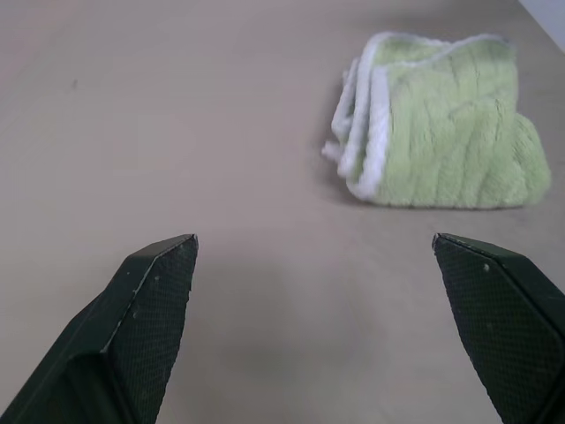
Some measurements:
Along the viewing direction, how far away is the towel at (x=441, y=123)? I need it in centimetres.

It's 18.9 centimetres away.

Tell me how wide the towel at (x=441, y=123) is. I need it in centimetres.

Just about 11.8 centimetres.

